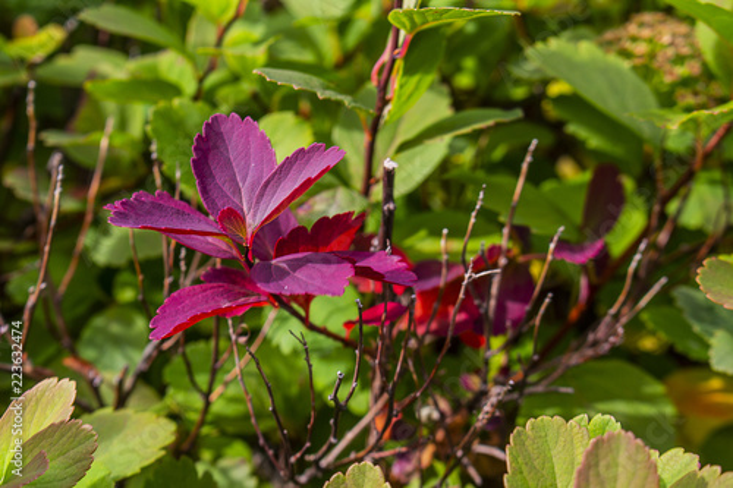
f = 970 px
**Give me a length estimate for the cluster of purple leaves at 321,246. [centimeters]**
12.6 cm.

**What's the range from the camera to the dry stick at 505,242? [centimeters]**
29.0 cm, roughly.

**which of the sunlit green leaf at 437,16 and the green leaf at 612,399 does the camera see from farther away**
That's the green leaf.

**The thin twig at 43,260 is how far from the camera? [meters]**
Estimated at 0.300 m.

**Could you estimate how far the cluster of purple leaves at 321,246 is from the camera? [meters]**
Approximately 0.258 m.

